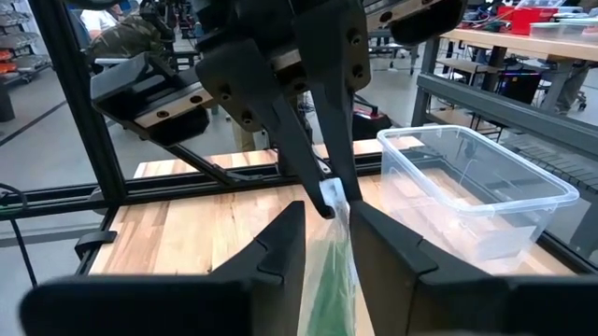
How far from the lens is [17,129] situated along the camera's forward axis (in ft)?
10.895

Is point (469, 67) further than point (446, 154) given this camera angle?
Yes

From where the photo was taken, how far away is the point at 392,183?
551mm

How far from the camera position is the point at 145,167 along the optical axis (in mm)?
745

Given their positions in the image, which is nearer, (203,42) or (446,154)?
(203,42)

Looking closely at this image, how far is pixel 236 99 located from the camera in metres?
0.146

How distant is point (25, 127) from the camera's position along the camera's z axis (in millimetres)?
3347

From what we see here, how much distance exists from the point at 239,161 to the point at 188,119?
60.2 cm

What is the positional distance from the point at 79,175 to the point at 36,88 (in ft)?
11.414

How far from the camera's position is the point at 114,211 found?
1.991 feet

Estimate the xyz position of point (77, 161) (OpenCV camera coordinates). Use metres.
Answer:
(-1.977, -0.064, 2.695)

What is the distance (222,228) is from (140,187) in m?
0.235

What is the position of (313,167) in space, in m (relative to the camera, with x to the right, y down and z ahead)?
(0.007, -0.001, 0.144)

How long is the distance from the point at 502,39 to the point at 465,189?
4.031 ft

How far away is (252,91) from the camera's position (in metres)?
0.140

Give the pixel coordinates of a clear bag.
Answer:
[333,198]

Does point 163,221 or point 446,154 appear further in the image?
point 446,154

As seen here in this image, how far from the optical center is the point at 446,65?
2.058 metres
